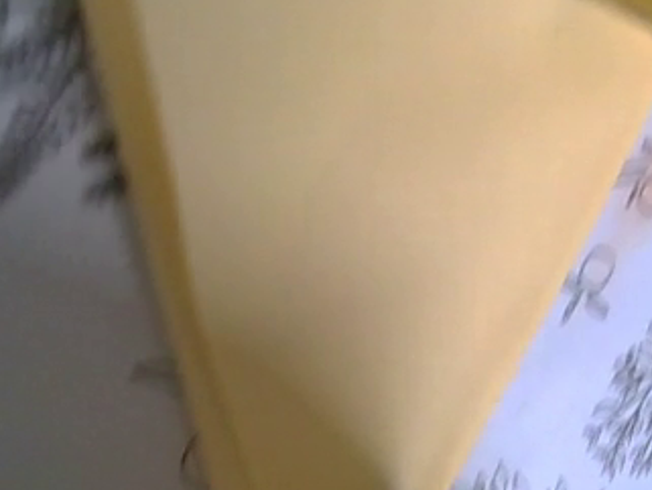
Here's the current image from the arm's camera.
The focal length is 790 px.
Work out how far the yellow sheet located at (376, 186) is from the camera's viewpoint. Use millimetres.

80 mm

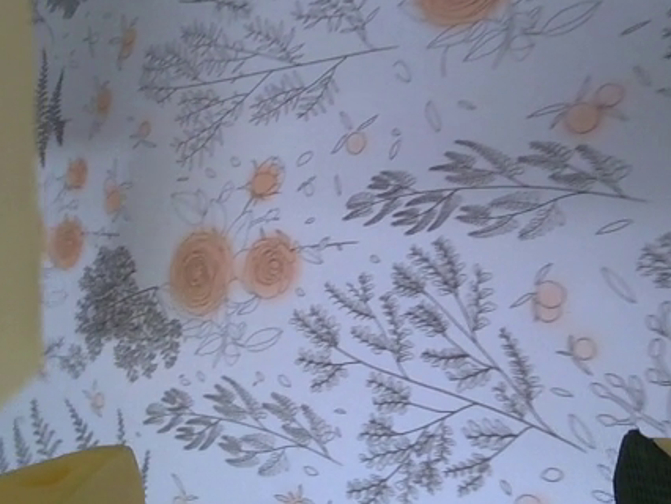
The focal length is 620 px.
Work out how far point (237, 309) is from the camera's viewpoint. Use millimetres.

276 mm

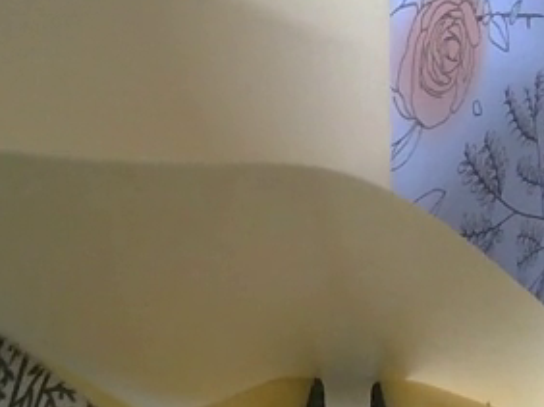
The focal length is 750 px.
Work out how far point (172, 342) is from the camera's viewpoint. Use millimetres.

90 mm

